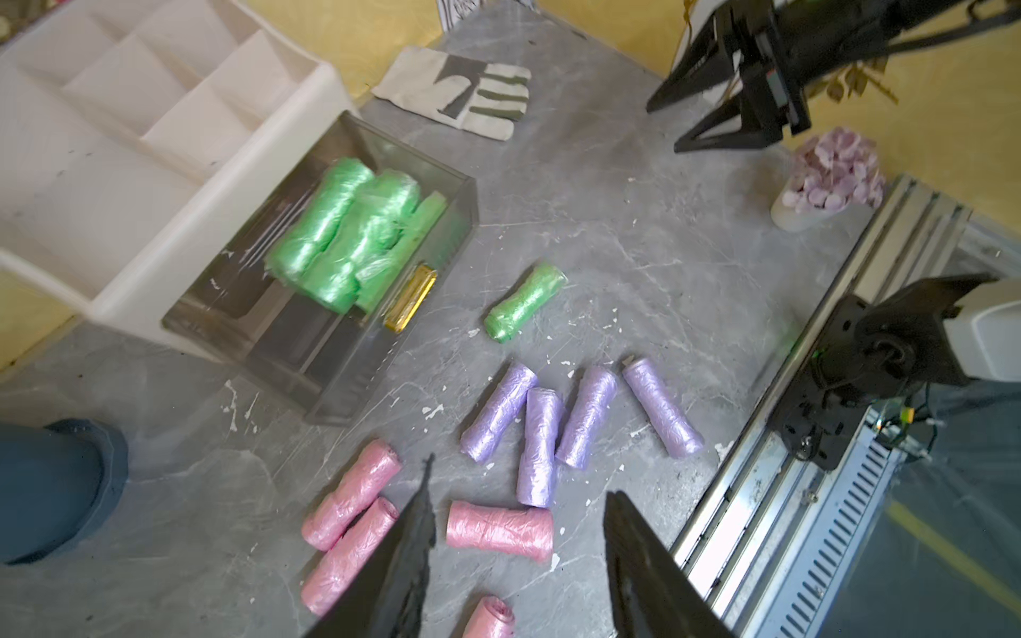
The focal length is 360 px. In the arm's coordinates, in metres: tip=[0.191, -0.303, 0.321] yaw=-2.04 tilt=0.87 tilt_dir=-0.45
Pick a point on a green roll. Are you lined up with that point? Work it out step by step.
Green roll: pixel (505, 320)
Spot straight below the gripper: (519, 481)
Offset right in the image ~ -0.015 m
Offset up in the image ~ 0.158 m
Image right, in the arm's axes = (cos(yaw), sin(yaw)) = (cos(-2.04), sin(-2.04)) = (-0.452, -0.892)
Image up, in the arm's axes = (-sin(yaw), cos(yaw)) = (0.892, -0.452)
Move = offset right * image right + offset up * image up = -0.015 * (-0.452, -0.892) + 0.158 * (0.892, -0.452) = (0.148, -0.058) m
Target = tip + move = (0.191, -0.303) + (0.148, -0.058) = (0.339, -0.361) m
Distance to move = sqrt(0.148**2 + (-0.058)**2) = 0.159 m
Lined up (within 0.02 m)? 0.159 >= 0.02, so no
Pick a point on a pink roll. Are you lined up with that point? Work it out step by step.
Pink roll: pixel (377, 466)
Spot straight below the gripper: (519, 481)
Offset right in the image ~ -0.144 m
Offset up in the image ~ 0.014 m
Image right, in the arm's axes = (cos(yaw), sin(yaw)) = (cos(-2.04), sin(-2.04)) = (-0.452, -0.892)
Image up, in the arm's axes = (-sin(yaw), cos(yaw)) = (0.892, -0.452)
Move = offset right * image right + offset up * image up = -0.144 * (-0.452, -0.892) + 0.014 * (0.892, -0.452) = (0.078, 0.122) m
Target = tip + move = (0.191, -0.303) + (0.078, 0.122) = (0.269, -0.181) m
Distance to move = sqrt(0.078**2 + 0.122**2) = 0.145 m
Lined up (within 0.02 m)? 0.145 >= 0.02, so no
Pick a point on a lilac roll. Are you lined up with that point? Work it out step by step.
Lilac roll: pixel (682, 439)
Spot straight below the gripper: (519, 481)
Offset right in the image ~ 0.165 m
Offset up in the image ~ 0.037 m
Image right, in the arm's axes = (cos(yaw), sin(yaw)) = (cos(-2.04), sin(-2.04)) = (-0.452, -0.892)
Image up, in the arm's axes = (-sin(yaw), cos(yaw)) = (0.892, -0.452)
Move = offset right * image right + offset up * image up = 0.165 * (-0.452, -0.892) + 0.037 * (0.892, -0.452) = (-0.042, -0.164) m
Target = tip + move = (0.191, -0.303) + (-0.042, -0.164) = (0.149, -0.467) m
Distance to move = sqrt((-0.042)**2 + (-0.164)**2) = 0.169 m
Lined up (within 0.02 m)? 0.169 >= 0.02, so no
